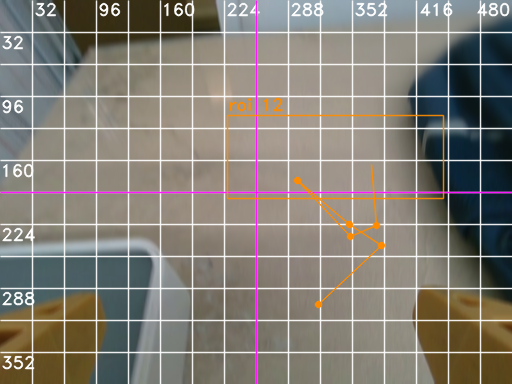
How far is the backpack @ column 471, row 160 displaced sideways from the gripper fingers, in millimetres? Right 146 millimetres.
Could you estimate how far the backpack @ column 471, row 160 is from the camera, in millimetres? 213 millimetres.
